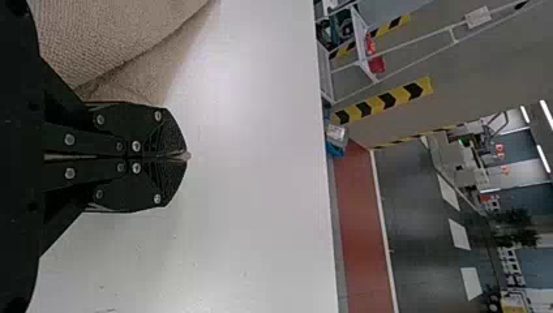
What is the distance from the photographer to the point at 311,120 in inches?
16.69

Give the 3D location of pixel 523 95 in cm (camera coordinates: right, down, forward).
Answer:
(176.5, -43.2, 203.9)

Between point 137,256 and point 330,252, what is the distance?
0.249 meters

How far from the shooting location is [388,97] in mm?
2096

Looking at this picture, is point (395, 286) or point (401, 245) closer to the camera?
point (395, 286)

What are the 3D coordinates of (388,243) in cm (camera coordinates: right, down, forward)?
(105.9, 86.9, 278.5)

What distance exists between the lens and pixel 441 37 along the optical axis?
6.408ft

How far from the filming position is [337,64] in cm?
248.9

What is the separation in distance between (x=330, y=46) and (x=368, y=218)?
162.7 centimetres

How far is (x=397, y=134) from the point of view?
8.447ft

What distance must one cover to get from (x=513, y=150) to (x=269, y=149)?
44.086ft

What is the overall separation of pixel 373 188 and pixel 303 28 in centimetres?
262.9

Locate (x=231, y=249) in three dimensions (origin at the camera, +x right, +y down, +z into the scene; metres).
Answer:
(-0.043, 0.083, 0.249)

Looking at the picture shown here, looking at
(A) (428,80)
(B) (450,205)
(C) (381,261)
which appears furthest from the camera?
(B) (450,205)

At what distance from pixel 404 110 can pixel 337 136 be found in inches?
23.09

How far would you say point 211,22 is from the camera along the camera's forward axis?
1.037 ft

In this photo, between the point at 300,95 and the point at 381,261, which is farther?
the point at 381,261

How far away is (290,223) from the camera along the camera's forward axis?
32.2 cm

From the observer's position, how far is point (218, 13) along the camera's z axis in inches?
13.03

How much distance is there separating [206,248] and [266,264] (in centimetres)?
7.2

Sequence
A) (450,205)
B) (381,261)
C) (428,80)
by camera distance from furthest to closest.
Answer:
(450,205)
(381,261)
(428,80)

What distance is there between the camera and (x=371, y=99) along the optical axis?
216.5 centimetres
